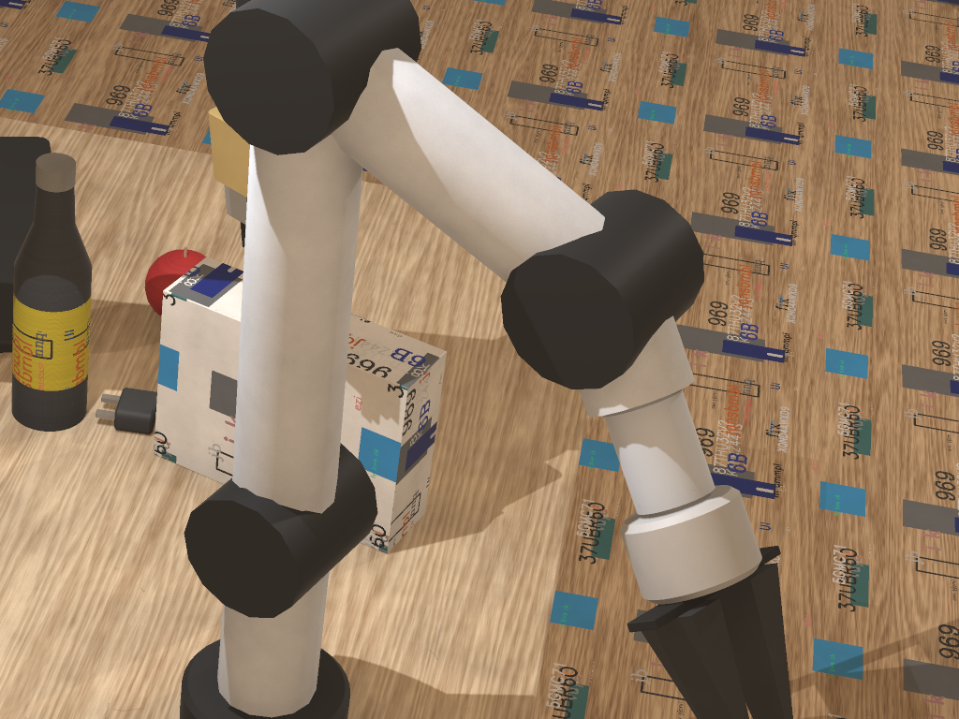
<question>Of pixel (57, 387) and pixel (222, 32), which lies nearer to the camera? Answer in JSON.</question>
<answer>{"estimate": "pixel (222, 32)"}</answer>
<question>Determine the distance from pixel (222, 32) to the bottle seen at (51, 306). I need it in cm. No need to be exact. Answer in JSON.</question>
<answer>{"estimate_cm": 55}</answer>
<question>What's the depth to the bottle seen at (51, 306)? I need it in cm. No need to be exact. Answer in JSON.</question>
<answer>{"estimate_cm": 191}</answer>
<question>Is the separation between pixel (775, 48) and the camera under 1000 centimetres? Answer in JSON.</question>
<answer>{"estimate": true}</answer>
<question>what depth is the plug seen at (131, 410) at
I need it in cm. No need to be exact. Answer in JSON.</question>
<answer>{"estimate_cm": 198}</answer>
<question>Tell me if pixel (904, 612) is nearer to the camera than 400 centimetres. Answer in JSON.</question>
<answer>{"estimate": true}</answer>
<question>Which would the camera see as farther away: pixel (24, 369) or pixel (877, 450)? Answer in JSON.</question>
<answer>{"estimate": "pixel (877, 450)"}</answer>
